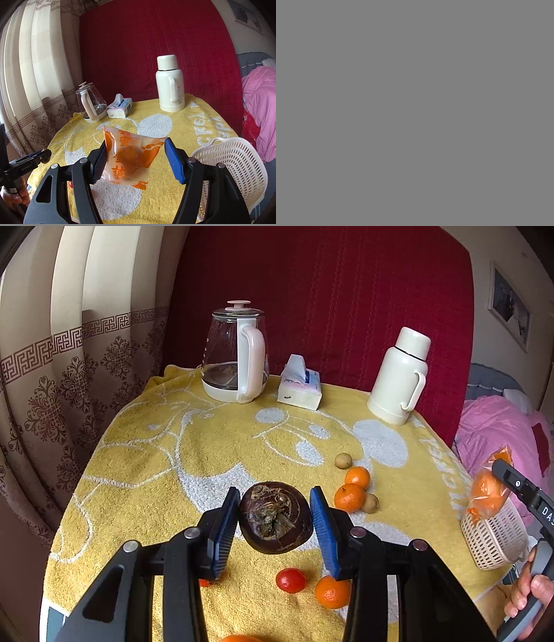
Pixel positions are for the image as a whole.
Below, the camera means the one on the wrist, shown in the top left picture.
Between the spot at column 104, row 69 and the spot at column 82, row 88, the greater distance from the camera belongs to the spot at column 104, row 69.
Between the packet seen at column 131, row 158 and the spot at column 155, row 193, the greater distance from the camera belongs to the spot at column 155, row 193.
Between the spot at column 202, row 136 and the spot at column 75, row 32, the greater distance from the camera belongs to the spot at column 75, row 32.
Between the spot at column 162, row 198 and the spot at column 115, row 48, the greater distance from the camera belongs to the spot at column 115, row 48.
